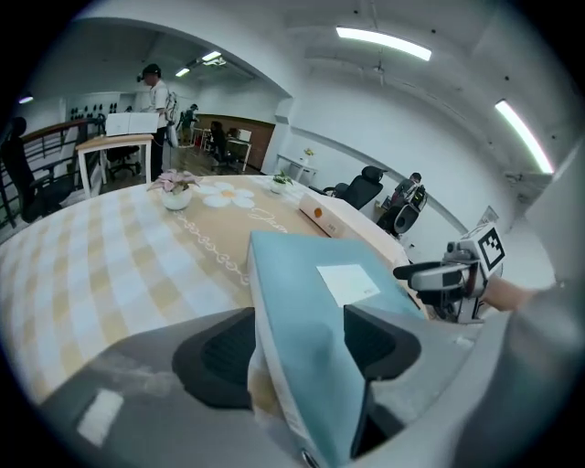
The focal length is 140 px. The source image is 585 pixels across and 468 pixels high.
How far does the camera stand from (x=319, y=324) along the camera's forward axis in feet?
0.348

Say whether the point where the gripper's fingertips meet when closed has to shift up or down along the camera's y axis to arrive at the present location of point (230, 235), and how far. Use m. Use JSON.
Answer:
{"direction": "up", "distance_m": 0.059}

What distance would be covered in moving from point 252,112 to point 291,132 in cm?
145.9

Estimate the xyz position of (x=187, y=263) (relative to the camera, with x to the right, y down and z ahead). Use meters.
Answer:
(-0.148, 0.034, 0.157)

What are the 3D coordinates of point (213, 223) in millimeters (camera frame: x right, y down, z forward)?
(-160, -29, 241)

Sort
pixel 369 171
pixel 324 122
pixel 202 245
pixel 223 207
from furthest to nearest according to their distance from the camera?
1. pixel 324 122
2. pixel 369 171
3. pixel 223 207
4. pixel 202 245

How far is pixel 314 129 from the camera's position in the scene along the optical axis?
99.01 inches

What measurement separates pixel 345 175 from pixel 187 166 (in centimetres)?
337.6

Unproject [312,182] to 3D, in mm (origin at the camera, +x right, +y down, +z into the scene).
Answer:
(347, -1299, 3058)

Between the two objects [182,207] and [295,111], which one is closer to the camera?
[182,207]

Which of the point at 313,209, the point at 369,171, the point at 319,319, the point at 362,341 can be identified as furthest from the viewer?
the point at 369,171

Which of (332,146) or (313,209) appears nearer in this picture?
(313,209)

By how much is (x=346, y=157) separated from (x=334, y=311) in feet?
10.279

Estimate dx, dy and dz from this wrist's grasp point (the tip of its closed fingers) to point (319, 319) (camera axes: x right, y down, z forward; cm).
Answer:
(1.1, 1.8, 0.0)

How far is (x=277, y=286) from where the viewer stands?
12.4cm

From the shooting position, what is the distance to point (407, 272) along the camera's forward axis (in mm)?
215

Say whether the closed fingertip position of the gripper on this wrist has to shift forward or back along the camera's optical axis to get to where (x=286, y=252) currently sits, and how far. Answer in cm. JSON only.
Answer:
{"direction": "forward", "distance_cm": 5.6}

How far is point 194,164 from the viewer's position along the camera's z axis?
8.321 feet

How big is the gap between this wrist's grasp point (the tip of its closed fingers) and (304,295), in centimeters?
1.6

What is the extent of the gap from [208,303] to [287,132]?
3704 millimetres

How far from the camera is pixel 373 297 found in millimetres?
154

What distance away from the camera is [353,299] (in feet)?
0.479

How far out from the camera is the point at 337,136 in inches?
93.73

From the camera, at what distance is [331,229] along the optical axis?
1.209 ft

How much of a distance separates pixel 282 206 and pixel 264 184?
0.613ft

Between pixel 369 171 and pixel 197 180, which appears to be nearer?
pixel 197 180

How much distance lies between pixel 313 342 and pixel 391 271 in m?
0.261
